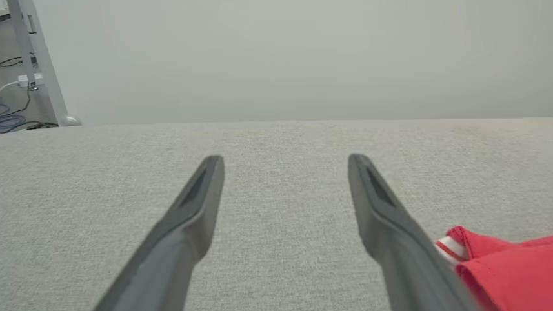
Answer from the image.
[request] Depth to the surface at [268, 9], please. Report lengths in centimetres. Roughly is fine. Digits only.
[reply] 57
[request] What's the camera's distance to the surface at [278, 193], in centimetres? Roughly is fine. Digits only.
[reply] 31
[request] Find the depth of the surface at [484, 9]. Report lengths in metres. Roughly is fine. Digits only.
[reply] 0.59
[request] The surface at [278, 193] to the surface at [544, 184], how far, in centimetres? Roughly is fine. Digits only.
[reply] 30
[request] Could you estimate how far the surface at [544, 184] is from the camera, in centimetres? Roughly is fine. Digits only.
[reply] 34
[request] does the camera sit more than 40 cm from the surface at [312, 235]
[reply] nope
